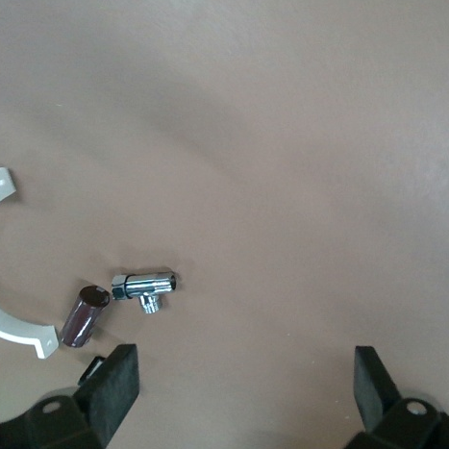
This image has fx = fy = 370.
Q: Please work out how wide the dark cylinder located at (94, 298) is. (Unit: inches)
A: ~1.0 inches
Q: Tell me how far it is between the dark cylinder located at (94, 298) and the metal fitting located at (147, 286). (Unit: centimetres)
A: ~6.0 centimetres
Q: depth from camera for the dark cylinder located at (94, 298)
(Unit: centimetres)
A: ~36.6 centimetres
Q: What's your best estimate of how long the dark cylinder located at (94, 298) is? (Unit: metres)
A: ~0.066 metres
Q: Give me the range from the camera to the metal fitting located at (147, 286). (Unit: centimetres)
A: ~35.3 centimetres
